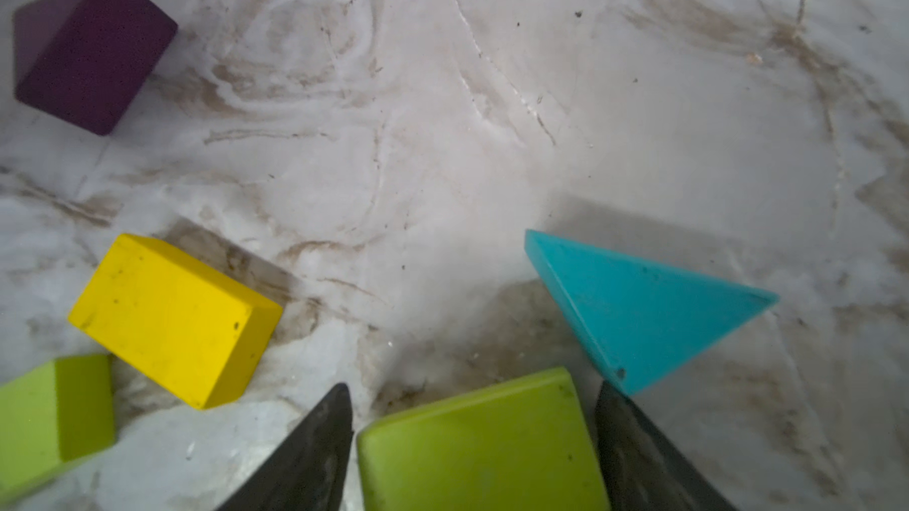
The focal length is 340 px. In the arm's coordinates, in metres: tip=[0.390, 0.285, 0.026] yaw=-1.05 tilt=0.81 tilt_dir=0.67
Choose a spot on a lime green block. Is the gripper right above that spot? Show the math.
Lime green block: pixel (480, 446)
Where the gripper would land: (477, 401)
Offset right in the image ≈ 0.002 m
Offset up in the image ≈ -0.008 m
Image right, in the arm's axes = (cos(yaw), sin(yaw)) = (cos(-1.05), sin(-1.05)) = (0.498, -0.867)
Image up, in the arm's axes = (-sin(yaw), cos(yaw)) = (0.867, 0.498)
Move = offset right × image right + offset up × image up = 0.002 × (0.498, -0.867) + (-0.008) × (0.867, 0.498) = (-0.006, -0.006) m
New position = tip + move = (0.390, 0.285) + (-0.006, -0.006) = (0.384, 0.279) m
Distance to move = √((-0.006)² + (-0.006)²) = 0.008 m
Lined up (within 0.02 m)? 0.008 < 0.02, so yes
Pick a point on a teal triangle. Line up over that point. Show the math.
Teal triangle: pixel (637, 304)
Where the gripper would land: (477, 401)
Offset right in the image ≈ 0.039 m
Offset up in the image ≈ 0.022 m
Image right, in the arm's axes = (cos(yaw), sin(yaw)) = (cos(-1.05), sin(-1.05)) = (0.498, -0.867)
Image up, in the arm's axes = (-sin(yaw), cos(yaw)) = (0.867, 0.498)
Move = offset right × image right + offset up × image up = 0.039 × (0.498, -0.867) + 0.022 × (0.867, 0.498) = (0.038, -0.023) m
New position = tip + move = (0.390, 0.285) + (0.038, -0.023) = (0.428, 0.262) m
Distance to move = √(0.038² + (-0.023)²) = 0.044 m
Lined up before moving (within 0.02 m)? 0.044 ≥ 0.02, so no
